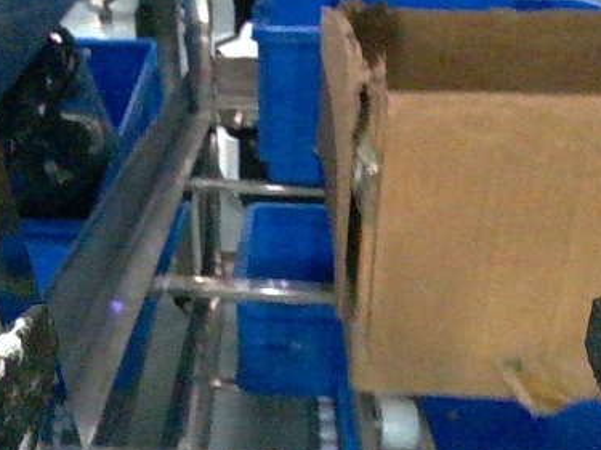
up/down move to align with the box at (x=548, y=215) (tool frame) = down: 11 centimeters
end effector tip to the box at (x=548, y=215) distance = 26 centimeters
